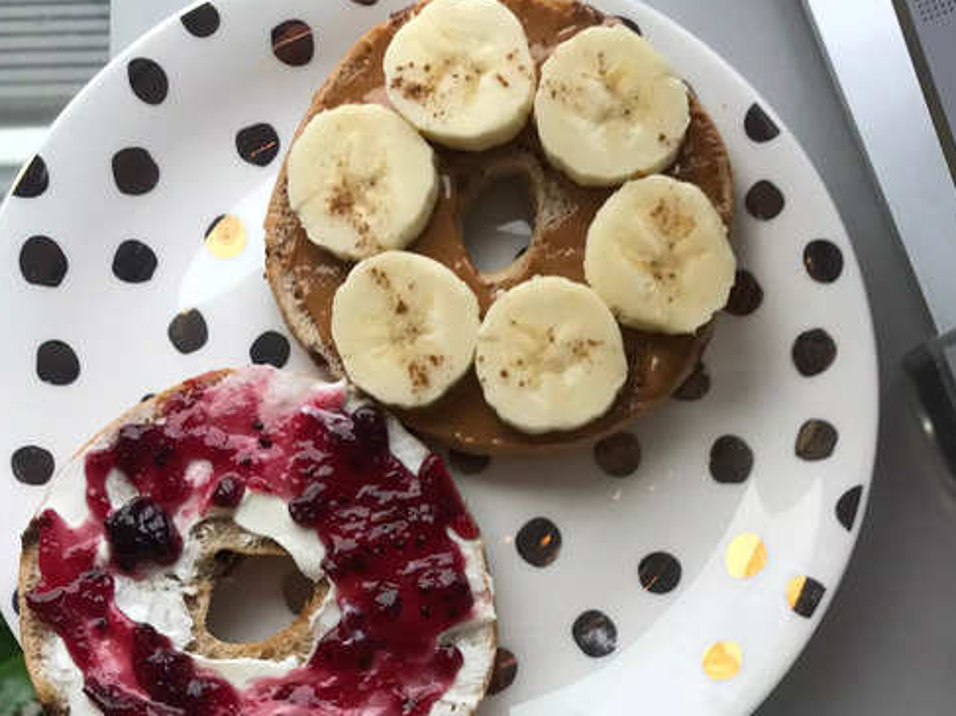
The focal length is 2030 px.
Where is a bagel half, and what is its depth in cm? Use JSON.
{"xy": [446, 246], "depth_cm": 37.6}
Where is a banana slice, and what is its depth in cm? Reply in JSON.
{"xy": [609, 106], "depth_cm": 37.0}
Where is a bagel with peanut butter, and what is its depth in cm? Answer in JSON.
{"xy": [576, 259], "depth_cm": 37.4}
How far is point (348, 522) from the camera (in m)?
0.36
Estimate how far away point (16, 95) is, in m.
0.49
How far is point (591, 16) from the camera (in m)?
0.37
